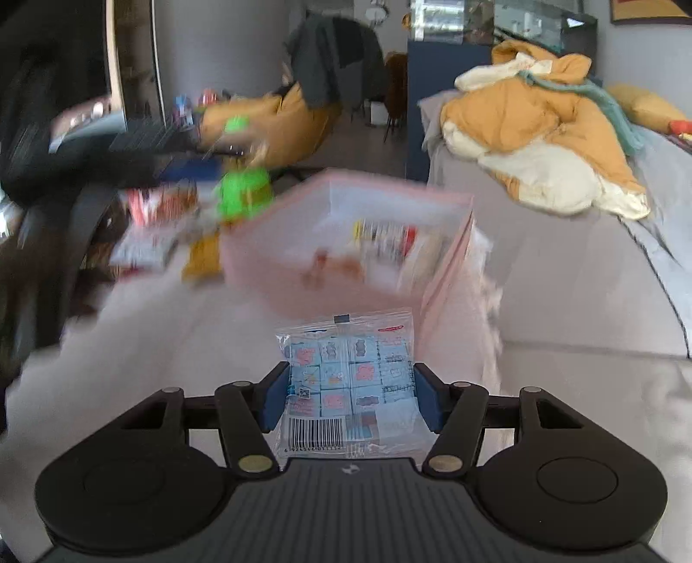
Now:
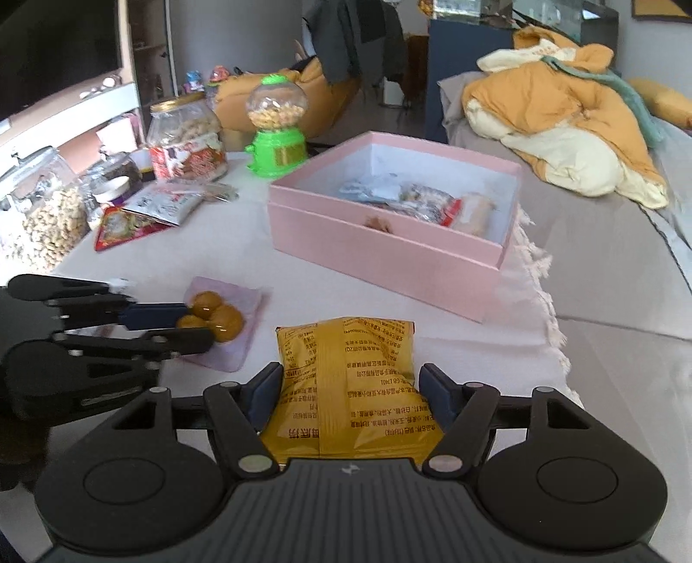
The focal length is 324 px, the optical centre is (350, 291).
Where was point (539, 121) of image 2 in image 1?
[514, 138]
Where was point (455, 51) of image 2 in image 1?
[433, 70]
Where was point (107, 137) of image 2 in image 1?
hidden
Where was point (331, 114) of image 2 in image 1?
[314, 139]
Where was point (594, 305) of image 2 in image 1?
[562, 328]
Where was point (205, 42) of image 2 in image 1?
[192, 67]
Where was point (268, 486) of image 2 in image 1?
on the gripper
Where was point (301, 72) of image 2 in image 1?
[283, 98]
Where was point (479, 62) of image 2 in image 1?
[457, 80]
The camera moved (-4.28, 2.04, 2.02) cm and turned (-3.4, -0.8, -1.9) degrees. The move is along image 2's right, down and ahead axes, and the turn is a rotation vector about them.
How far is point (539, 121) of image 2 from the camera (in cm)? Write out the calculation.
Match in image 1: (514, 138)
Lens distortion: too large to triangulate
Depth ~ 67.6 cm
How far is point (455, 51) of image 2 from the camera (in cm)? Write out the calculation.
Match in image 1: (433, 70)
Lens distortion: too large to triangulate
Depth ~ 110.9 cm
